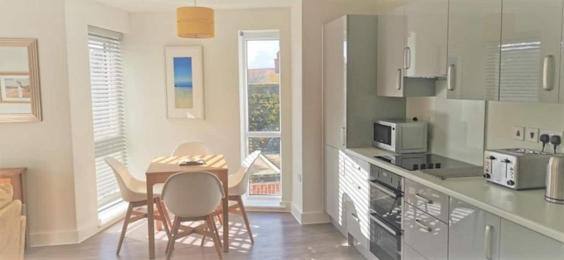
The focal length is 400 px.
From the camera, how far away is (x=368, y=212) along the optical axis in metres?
3.35

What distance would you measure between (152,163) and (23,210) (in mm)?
1205

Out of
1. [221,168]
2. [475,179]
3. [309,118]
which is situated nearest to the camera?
[475,179]

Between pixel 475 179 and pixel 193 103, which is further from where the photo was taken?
pixel 193 103

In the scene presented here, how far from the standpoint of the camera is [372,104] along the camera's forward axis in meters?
3.94

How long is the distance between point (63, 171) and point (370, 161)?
9.80 ft

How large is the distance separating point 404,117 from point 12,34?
3.85m

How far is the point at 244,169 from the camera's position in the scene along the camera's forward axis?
4332 millimetres

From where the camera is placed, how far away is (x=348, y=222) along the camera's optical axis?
12.4 ft

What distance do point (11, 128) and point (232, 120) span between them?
7.65 ft

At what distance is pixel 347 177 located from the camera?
149 inches

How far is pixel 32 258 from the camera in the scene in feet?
12.0

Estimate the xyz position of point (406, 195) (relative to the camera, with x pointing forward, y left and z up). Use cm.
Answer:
(275, -86, -45)

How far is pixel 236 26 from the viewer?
4945 mm

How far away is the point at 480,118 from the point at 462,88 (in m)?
0.42

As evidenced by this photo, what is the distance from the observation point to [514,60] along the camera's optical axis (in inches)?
83.8

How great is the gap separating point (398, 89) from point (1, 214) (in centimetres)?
314

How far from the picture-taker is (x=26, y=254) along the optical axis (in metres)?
3.74

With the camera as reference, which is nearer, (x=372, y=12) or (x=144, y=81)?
(x=372, y=12)

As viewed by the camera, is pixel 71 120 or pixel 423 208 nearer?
pixel 423 208

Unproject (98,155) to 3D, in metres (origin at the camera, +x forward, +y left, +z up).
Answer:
(4.75, 2.18, -0.30)

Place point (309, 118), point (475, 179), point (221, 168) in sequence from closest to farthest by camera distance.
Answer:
point (475, 179)
point (221, 168)
point (309, 118)

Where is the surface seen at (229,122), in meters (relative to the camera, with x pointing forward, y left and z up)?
(5.09, 0.66, 0.10)
